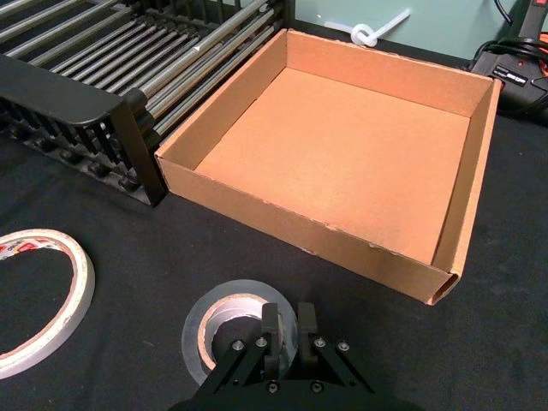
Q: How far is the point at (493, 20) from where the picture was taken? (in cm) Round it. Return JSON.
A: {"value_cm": 34}
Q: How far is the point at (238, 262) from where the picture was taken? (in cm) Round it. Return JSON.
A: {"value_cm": 22}
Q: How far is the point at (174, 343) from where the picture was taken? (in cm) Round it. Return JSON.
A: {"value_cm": 19}
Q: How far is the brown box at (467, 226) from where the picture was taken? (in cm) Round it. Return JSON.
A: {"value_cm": 19}
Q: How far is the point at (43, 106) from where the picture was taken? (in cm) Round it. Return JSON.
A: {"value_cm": 19}
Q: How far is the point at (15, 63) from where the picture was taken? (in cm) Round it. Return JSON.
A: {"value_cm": 22}
